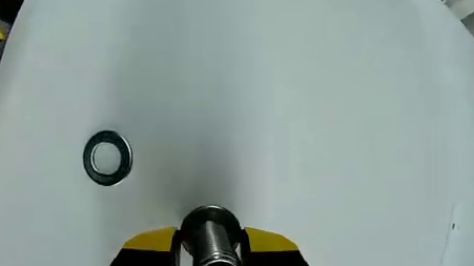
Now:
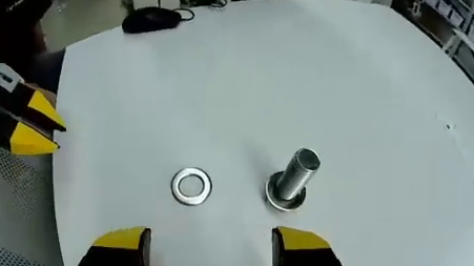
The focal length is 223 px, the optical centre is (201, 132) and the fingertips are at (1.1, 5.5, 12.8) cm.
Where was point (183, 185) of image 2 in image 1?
[98, 152]
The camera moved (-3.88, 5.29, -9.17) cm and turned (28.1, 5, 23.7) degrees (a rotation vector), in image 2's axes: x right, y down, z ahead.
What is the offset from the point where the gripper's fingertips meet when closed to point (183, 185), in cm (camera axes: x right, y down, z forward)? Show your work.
In image 1: (98, 152)
Lens distortion: small
Without the rotation = (98, 152) rotated by (-28.1, -5, -23.7) degrees = (92, 342)
Shift in y = 342 − 185 = 157 px
Pixels from centre = 342 − 132 = 210 px
Depth = (focal length × move down − pixels from centre × move ahead) ÷ shift = (223 × 5.29 − 210 × (-9.17)) ÷ 157 = (1179.67 − (-1925.7)) ÷ 157 = 3105.37 ÷ 157 = 19.8 cm
Right of the camera = (x − centre x) × depth ÷ focal length = (183 − 201) × 19.8 ÷ 223 = -1.6 cm
Down from the camera = (y − centre y) × depth ÷ focal length = (185 − 132) × 19.8 ÷ 223 = 4.7 cm
From the fingertips = (right, down, depth) − fingertips = (-1.6, 4.7, 19.8) − (1.1, 5.5, 12.8) = (-2.7, -0.8, 7.0) cm
Between the fingers? no
